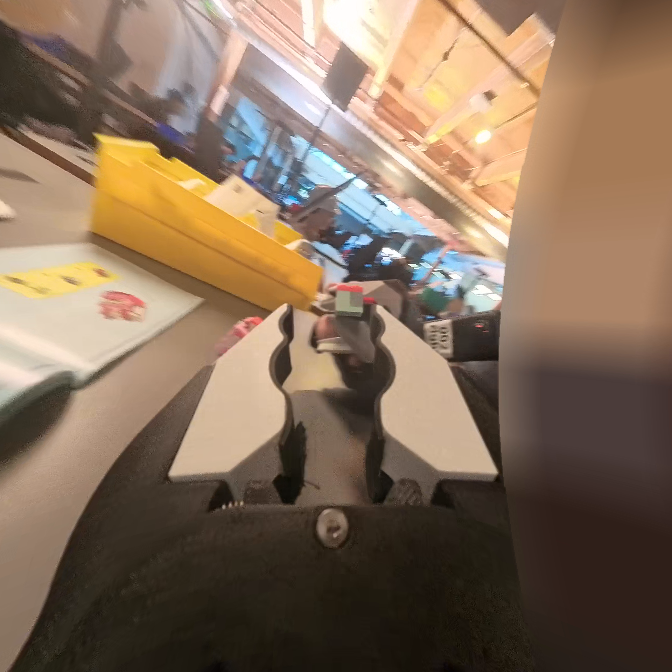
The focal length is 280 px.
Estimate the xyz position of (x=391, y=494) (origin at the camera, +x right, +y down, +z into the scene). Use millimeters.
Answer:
(12, 34, 60)

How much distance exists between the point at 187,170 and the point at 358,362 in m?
0.447

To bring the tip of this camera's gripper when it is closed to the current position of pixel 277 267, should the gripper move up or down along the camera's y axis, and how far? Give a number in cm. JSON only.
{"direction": "up", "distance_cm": 8.2}

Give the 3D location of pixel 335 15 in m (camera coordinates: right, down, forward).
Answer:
(-0.008, -4.690, 4.131)

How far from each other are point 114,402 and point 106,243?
0.845 feet

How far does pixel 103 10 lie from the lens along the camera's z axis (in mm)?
3552

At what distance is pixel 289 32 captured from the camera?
4.681 m

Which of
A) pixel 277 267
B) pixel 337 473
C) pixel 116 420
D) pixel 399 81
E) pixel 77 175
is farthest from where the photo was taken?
pixel 399 81

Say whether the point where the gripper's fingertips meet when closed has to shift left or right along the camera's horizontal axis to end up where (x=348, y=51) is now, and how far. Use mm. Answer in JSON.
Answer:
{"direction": "right", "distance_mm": 83}

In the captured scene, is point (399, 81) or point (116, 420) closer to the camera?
point (116, 420)

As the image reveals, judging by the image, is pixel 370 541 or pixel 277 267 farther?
pixel 277 267

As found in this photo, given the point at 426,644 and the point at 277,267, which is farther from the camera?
the point at 277,267

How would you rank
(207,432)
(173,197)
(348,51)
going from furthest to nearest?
(348,51) → (173,197) → (207,432)

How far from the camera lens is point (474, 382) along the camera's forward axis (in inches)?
11.92

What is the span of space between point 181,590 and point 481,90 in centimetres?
489.6

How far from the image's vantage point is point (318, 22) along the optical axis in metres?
4.196

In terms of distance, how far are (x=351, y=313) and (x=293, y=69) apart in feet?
20.946

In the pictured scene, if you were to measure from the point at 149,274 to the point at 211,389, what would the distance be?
308 millimetres

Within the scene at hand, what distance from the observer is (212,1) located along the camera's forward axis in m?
4.172

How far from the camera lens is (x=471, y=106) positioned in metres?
3.556

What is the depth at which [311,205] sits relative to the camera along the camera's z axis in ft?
3.293

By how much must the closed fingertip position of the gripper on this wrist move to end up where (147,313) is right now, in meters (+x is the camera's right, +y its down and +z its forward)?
(-0.171, -0.005, 0.103)

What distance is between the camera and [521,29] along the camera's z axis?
2.693 m

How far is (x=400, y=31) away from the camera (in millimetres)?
3209

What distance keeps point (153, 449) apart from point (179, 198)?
0.347 m

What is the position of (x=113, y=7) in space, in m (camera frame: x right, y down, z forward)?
(-0.431, -0.639, 0.548)

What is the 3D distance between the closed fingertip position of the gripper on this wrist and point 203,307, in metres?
0.235
